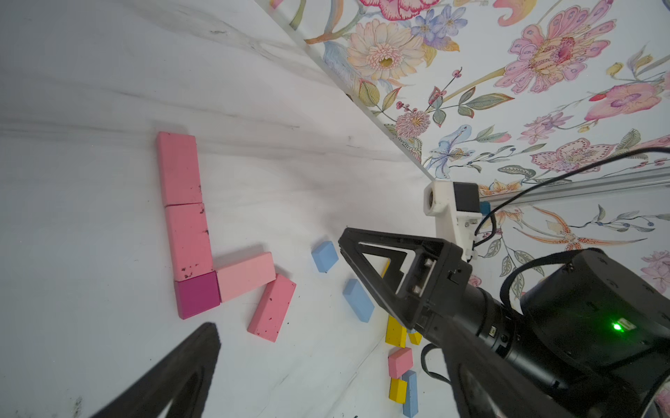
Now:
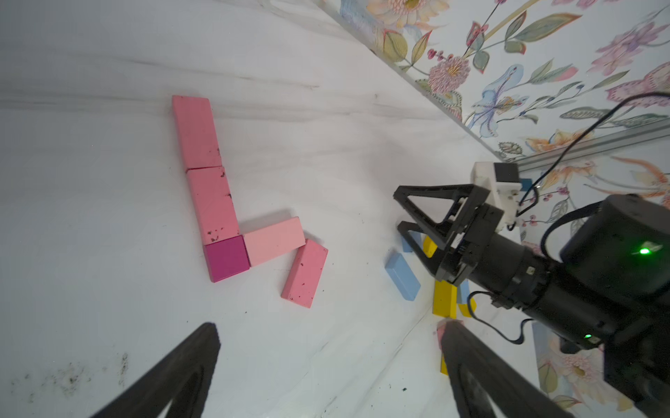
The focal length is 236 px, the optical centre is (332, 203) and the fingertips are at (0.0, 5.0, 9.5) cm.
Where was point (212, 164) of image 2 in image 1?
[192, 201]
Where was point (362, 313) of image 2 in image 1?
[322, 344]
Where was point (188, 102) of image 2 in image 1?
[175, 138]
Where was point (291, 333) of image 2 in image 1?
[255, 367]
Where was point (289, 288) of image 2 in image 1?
[256, 323]
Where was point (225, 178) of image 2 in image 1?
[204, 215]
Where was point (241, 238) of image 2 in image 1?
[214, 274]
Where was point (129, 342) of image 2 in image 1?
[84, 385]
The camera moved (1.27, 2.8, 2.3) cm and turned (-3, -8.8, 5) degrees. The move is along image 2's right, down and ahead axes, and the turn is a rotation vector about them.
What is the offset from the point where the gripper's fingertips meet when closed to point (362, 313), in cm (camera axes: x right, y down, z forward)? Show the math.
In image 1: (322, 344)
Lens distortion: small, but non-square pixels can throw off triangulation
Estimated depth ≈ 29.2 cm
Right of the camera ≈ 3.8 cm
Down from the camera ≈ 12.8 cm
From the fingertips = (right, down, depth) - fingertips = (3.8, 12.8, 29.2) - (0.0, 5.0, 9.5) = (3.8, 7.8, 19.7) cm
Would closing now pinch that exact spot? no
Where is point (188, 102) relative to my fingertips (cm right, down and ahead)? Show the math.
In image 1: (175, 138)
Lens distortion: small
Without the rotation = (175, 138) rotated by (3, 8.8, -5) degrees = (216, 142)
Shift in y = 142 - 102 = 40 px
Pixels from centre = 142 - 203 = -61 px
Depth = (focal length * move down - pixels from centre * move ahead) / shift = (236 * 2.8 - (-61) * 2.3) / 40 = (660.8 - (-140.3)) / 40 = 801.1 / 40 = 20.0 cm
Right of the camera ≈ -12.2 cm
Down from the camera ≈ -8.1 cm
From the fingertips = (right, down, depth) - fingertips = (-12.2, -8.1, 20.0) - (0.0, 5.0, 9.5) = (-12.2, -13.1, 10.5) cm
Would closing now pinch that exact spot? no
